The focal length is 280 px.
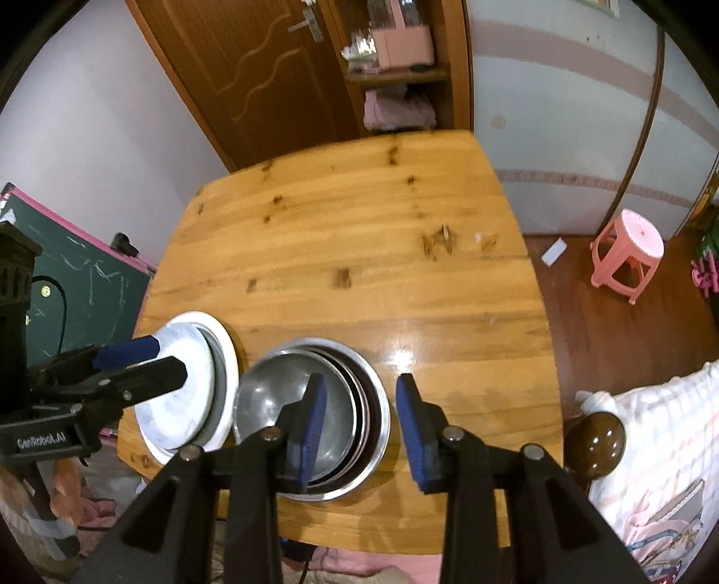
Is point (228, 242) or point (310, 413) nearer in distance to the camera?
point (310, 413)

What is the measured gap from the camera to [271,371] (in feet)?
0.728

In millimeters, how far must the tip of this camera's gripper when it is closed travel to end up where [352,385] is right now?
82

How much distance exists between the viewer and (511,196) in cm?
86.9

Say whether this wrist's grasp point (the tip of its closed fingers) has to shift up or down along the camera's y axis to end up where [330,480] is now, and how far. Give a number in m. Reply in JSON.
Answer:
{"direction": "down", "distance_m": 0.097}

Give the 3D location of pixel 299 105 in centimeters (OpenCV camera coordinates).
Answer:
(-31.4, -105.1, 110.7)

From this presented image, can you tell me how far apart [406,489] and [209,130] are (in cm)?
178.1

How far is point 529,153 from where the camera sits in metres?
0.680

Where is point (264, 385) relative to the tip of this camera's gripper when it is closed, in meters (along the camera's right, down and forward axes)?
(-0.084, 0.029, 0.090)

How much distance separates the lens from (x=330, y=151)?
1.599 feet

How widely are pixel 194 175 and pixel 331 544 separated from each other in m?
1.610

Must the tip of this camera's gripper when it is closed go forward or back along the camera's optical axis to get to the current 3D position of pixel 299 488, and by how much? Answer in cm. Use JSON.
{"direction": "back", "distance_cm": 6.0}

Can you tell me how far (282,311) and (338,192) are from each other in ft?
0.708

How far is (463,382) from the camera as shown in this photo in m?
0.252

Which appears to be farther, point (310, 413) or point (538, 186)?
point (538, 186)

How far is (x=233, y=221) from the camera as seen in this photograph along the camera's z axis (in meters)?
0.456

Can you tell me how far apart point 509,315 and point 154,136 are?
1.511 m

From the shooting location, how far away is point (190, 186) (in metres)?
1.140

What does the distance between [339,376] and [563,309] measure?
42.14 inches

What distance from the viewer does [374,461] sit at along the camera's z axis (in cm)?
19.2

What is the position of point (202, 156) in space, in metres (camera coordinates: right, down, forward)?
(-0.893, -0.870, 1.191)

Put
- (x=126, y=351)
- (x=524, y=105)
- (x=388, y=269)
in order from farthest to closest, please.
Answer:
1. (x=524, y=105)
2. (x=388, y=269)
3. (x=126, y=351)

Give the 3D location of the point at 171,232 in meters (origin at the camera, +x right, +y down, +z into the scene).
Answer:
(-0.898, -0.367, 1.048)

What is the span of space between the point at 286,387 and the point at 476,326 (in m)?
0.198

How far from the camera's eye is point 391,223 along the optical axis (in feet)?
1.183

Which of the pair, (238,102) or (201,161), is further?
(201,161)

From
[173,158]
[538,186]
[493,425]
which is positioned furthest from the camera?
[173,158]
